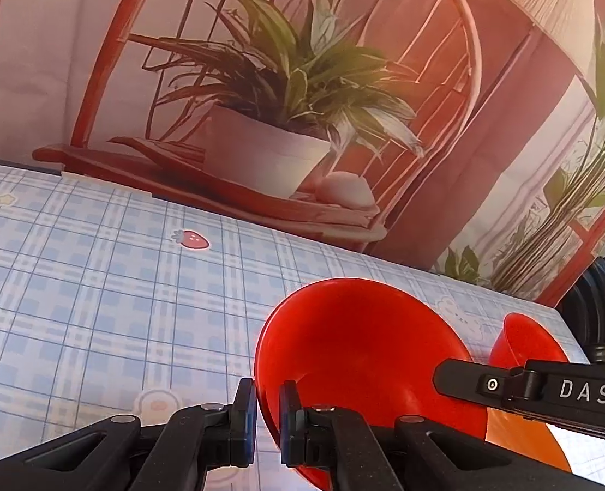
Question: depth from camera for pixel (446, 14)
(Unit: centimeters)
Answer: Somewhere near 37.2 cm.

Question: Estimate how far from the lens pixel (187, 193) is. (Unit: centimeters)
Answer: Maybe 46.6 cm.

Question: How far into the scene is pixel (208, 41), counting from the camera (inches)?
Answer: I'd estimate 14.1 in.

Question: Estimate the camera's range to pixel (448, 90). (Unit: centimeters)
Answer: I'd estimate 43.8 cm.

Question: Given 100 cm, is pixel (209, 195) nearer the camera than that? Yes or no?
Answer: Yes

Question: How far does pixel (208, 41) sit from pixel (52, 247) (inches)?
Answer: ~9.6 in

